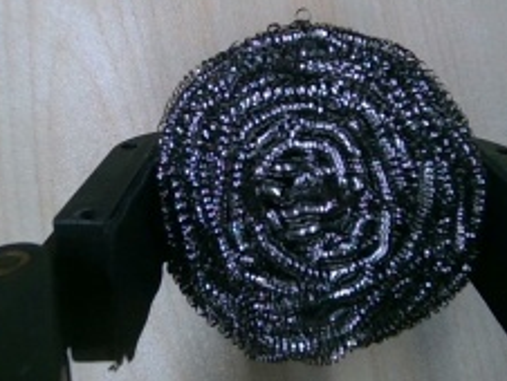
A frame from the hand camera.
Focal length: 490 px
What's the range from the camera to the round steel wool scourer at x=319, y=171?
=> 0.06 metres from the camera.
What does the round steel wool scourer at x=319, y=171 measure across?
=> Looks like 0.05 metres.
